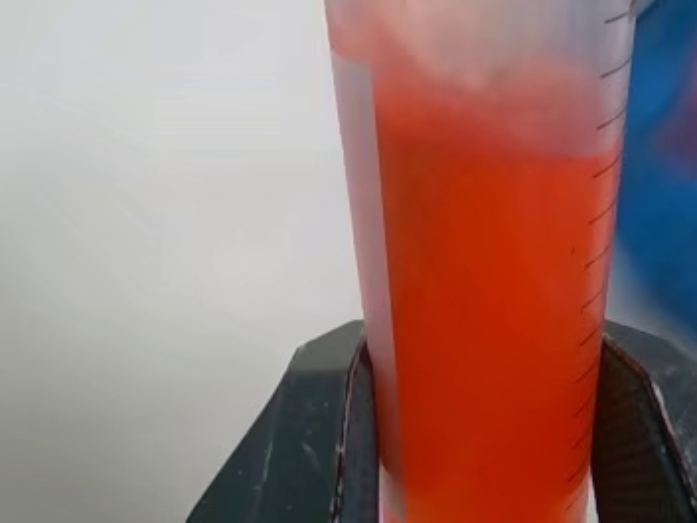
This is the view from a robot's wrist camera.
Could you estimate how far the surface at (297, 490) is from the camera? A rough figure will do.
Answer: The camera is 6cm from the surface at (297, 490).
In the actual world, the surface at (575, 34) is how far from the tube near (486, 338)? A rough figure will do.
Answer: Estimated: 3cm.
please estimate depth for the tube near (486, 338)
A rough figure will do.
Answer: Somewhere near 7cm.
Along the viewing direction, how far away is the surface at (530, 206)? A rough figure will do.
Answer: About 7cm.
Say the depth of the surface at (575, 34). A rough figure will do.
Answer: Around 6cm.
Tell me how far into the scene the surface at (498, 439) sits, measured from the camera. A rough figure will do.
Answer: Somewhere near 8cm.
